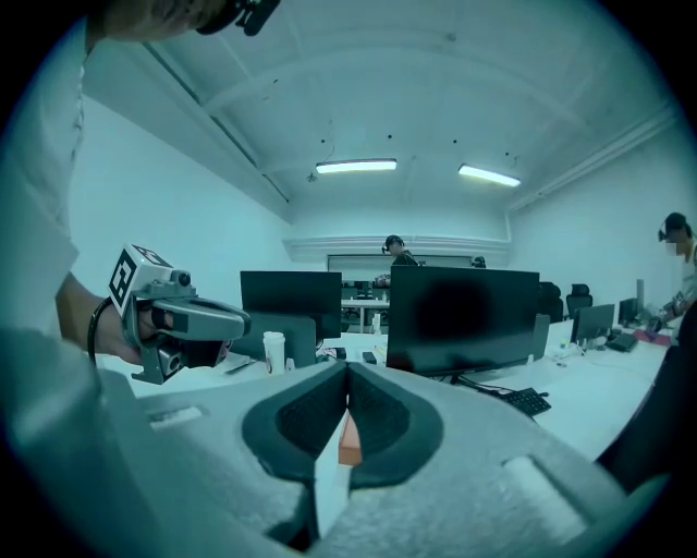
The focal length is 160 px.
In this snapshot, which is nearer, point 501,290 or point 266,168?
point 501,290

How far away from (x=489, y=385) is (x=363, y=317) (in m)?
3.04

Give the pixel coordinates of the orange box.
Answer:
[349, 440]

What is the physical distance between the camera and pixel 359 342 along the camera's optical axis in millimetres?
1090

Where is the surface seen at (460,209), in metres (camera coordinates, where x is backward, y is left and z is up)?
(-3.333, -2.608, 1.638)

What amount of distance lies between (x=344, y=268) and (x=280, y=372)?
11.243 ft

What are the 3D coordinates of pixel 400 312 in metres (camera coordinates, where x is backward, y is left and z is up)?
(-0.489, -0.153, -0.104)

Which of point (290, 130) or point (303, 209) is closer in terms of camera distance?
point (290, 130)

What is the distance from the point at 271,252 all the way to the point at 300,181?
1683 millimetres

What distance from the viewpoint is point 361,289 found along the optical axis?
3.83 metres

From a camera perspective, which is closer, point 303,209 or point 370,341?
point 370,341

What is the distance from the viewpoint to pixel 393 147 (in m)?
2.25

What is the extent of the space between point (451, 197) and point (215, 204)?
460.8 cm

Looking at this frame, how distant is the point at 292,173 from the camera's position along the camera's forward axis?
9.766 feet

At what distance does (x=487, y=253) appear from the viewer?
131.90 inches

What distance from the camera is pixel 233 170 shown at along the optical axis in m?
1.94

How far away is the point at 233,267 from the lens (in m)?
2.09

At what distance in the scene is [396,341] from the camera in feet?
1.62
